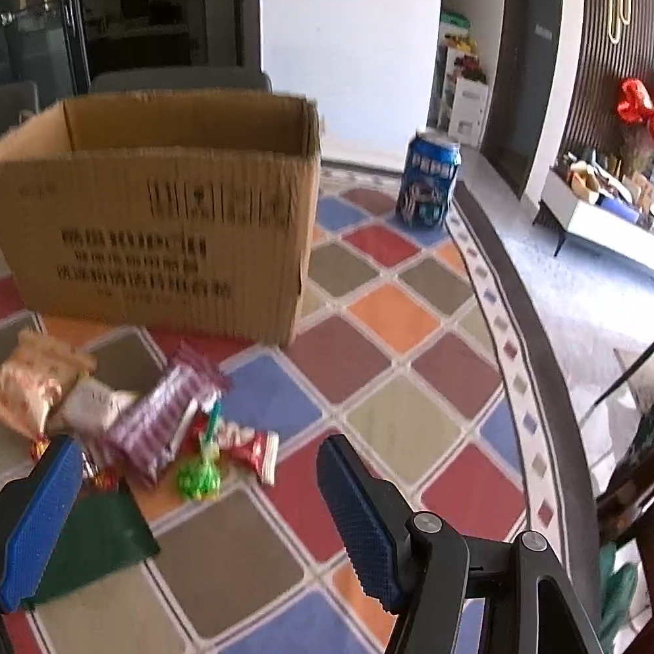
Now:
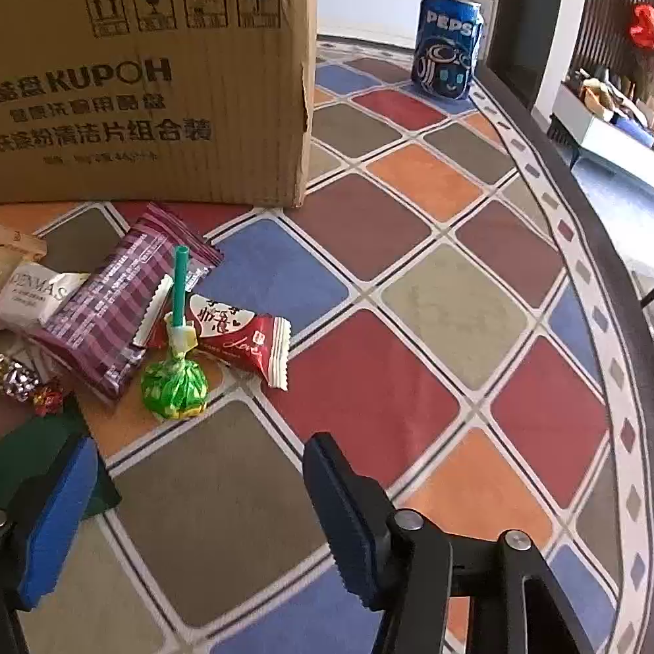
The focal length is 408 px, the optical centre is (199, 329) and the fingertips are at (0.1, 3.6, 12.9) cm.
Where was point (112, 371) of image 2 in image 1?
[154, 465]
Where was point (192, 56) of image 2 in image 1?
[223, 241]
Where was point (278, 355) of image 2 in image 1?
[269, 459]
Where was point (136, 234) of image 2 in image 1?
[172, 366]
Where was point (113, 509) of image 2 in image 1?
[151, 557]
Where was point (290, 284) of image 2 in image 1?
[281, 408]
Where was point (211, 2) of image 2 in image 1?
[241, 205]
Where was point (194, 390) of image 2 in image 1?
[213, 481]
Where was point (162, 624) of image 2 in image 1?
[184, 636]
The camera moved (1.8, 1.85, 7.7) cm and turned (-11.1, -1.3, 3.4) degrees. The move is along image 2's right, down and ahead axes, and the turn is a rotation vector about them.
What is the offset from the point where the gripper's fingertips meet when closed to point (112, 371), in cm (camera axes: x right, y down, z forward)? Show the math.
In image 1: (154, 465)
Lens distortion: small
Corrected for the turn = (154, 465) rotated by (11.1, 1.3, -3.4) degrees = (171, 383)
Disparity in x = 171 - 112 = 59 px
Pixels from centre = 171 - 199 = -28 px
Depth = (focal length * move right - pixels from centre * move ahead) / disparity = (408 * 1.8 - (-28) * 7.7) / 59 = (734.4 - (-215.6)) / 59 = 950 / 59 = 16.1 cm
Right of the camera = (x - centre x) * depth / focal length = (112 - 199) * 16.1 / 408 = -3.4 cm
Down from the camera = (y - centre y) * depth / focal length = (371 - 329) * 16.1 / 408 = 1.7 cm
Offset = (right, down, depth) - fingertips = (-3.4, 1.7, 16.1) - (0.1, 3.6, 12.9) = (-3.5, -1.9, 3.2) cm
Would the fingertips close on that exact spot? no
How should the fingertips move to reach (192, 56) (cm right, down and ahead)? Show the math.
In image 1: (223, 241)
Lens distortion: too large to triangulate
Estimated depth: about 14.6 cm
Right of the camera: about -0.3 cm
Down from the camera: about -11.7 cm
Offset = (right, down, depth) - fingertips = (-0.3, -11.7, 14.6) - (0.1, 3.6, 12.9) = (-0.4, -15.3, 1.7) cm
Would the fingertips close on that exact spot? no
